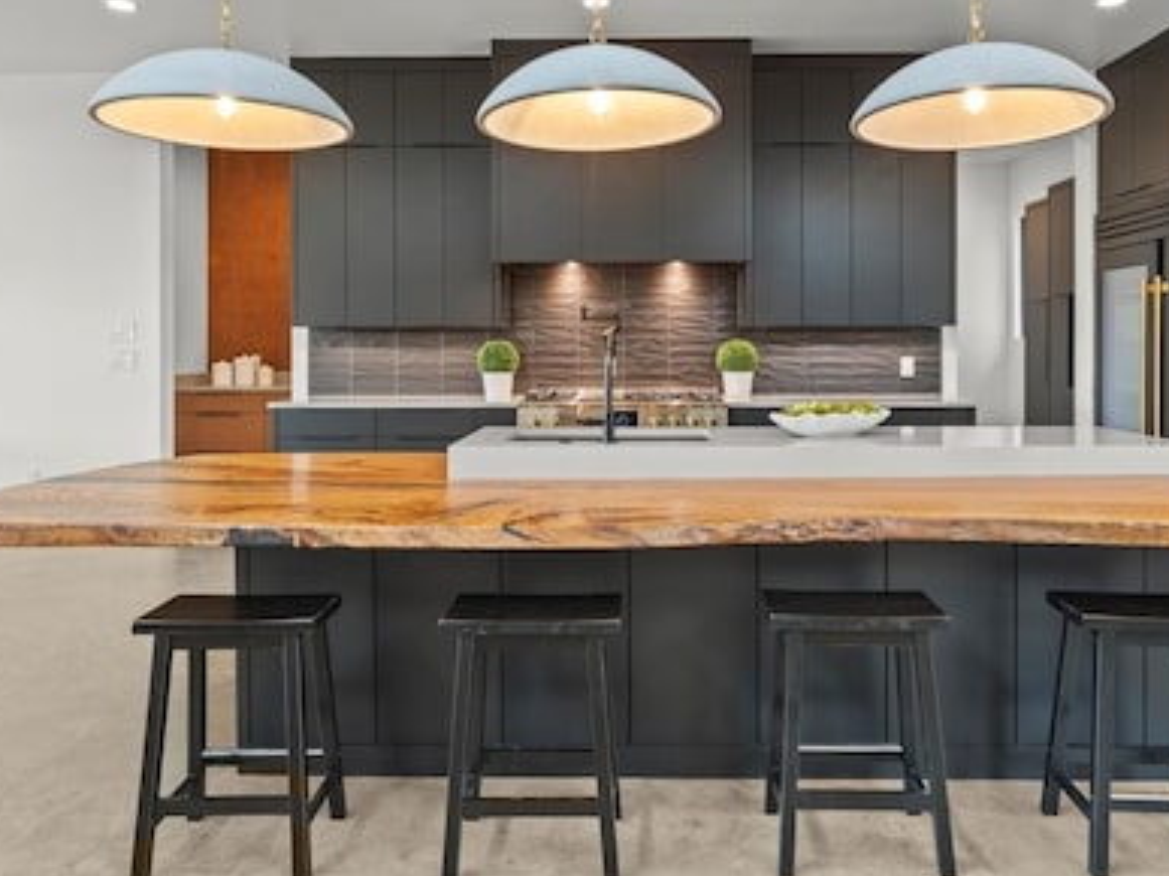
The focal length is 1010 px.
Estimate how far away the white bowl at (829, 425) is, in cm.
293.0
